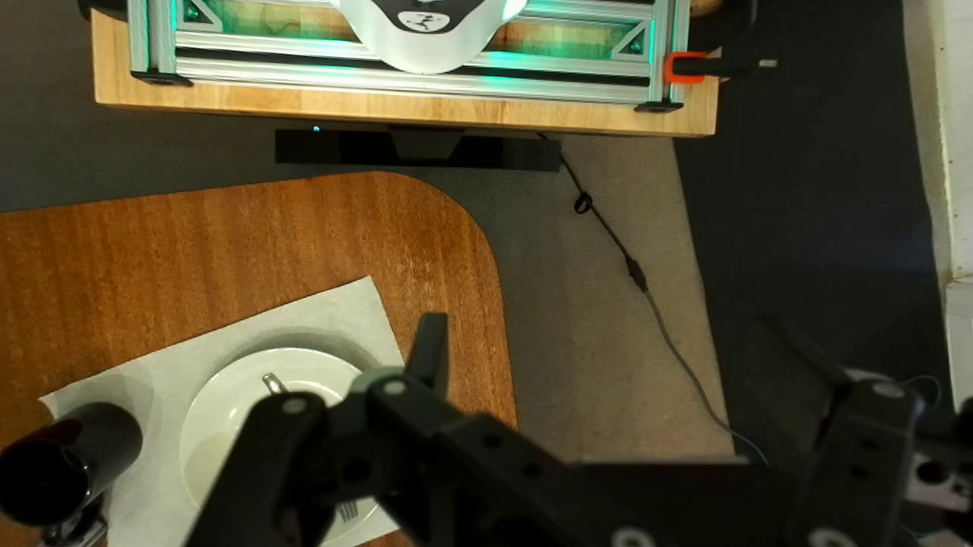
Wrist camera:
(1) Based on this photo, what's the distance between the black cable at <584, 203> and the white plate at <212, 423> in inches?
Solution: 40.8 in
